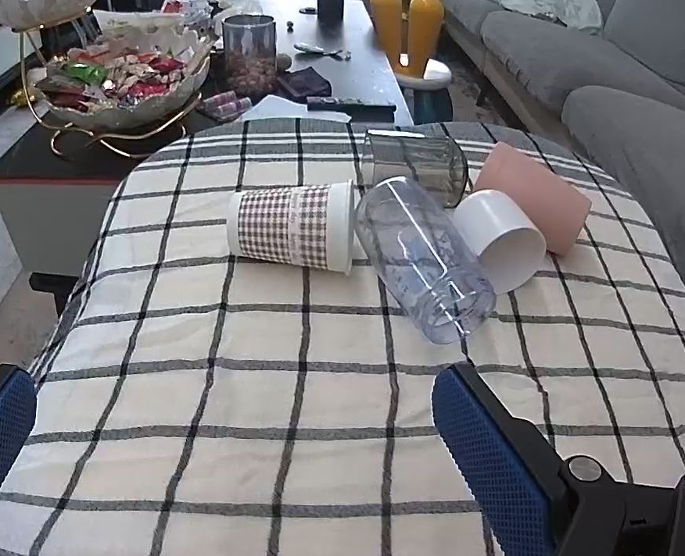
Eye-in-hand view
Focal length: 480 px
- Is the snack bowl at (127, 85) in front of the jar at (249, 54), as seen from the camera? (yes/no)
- yes
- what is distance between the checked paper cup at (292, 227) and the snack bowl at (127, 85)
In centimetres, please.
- They're about 47.2 centimetres apart.
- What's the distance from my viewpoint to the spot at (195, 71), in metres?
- Somewhere near 0.670 metres.
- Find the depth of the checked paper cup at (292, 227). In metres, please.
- The checked paper cup at (292, 227) sits about 0.346 metres away.
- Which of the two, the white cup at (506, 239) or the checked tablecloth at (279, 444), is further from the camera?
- Farther: the white cup
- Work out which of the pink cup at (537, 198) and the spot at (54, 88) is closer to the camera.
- I'd say the pink cup at (537, 198).
